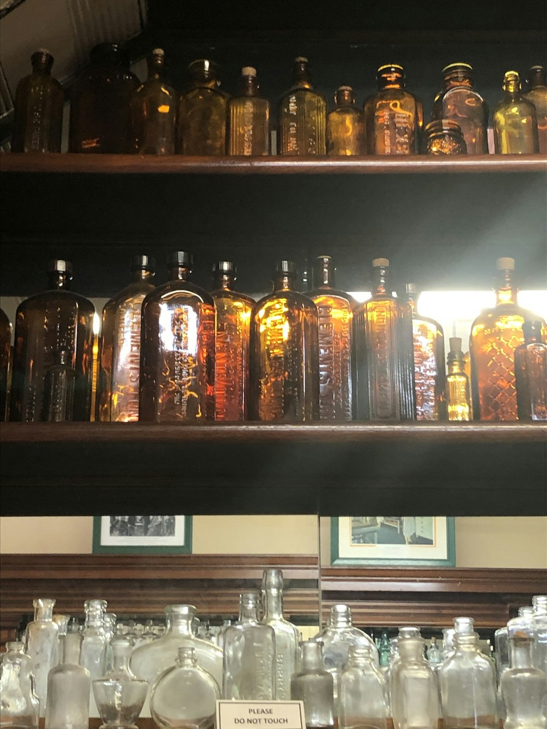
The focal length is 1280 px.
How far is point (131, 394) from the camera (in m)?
1.615
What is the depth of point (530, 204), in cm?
163.8
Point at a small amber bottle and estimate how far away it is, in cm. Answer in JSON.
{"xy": [38, 108], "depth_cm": 169.3}
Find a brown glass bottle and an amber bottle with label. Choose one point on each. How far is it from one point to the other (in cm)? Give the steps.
Brown glass bottle: at (122, 346), depth ≈ 163.9 cm
Amber bottle with label: at (178, 348), depth ≈ 158.7 cm
Gap in the image plane ≈ 7.5 cm
Depth gap = 163.9 − 158.7 = 5.2 cm
Distance = √(gap in the image plane² + depth gap²) = √(7.5² + 5.2²) = 9.1 cm
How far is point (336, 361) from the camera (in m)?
1.632
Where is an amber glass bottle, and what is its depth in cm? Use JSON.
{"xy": [333, 342], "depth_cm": 164.0}
